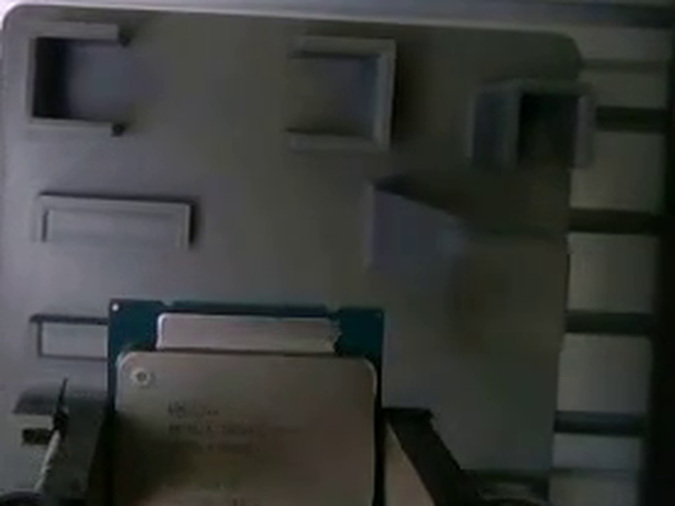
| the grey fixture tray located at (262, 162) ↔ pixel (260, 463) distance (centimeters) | 21.3 |
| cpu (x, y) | (240, 470) |
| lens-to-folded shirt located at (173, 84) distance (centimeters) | no folded shirt in view |
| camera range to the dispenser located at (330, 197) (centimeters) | can't see any dispenser |
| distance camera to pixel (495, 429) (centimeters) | 39.4 |
